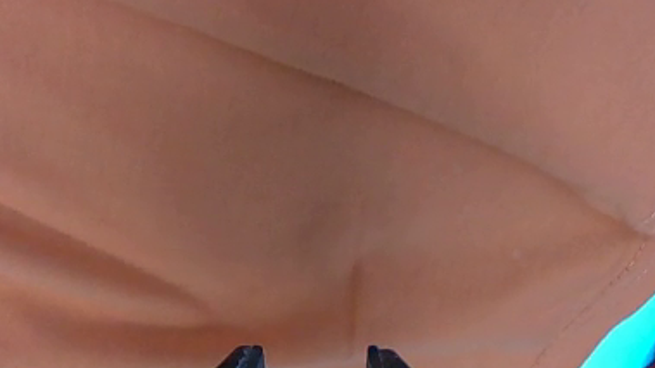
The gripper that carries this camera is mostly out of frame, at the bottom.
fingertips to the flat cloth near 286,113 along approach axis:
4.5 cm
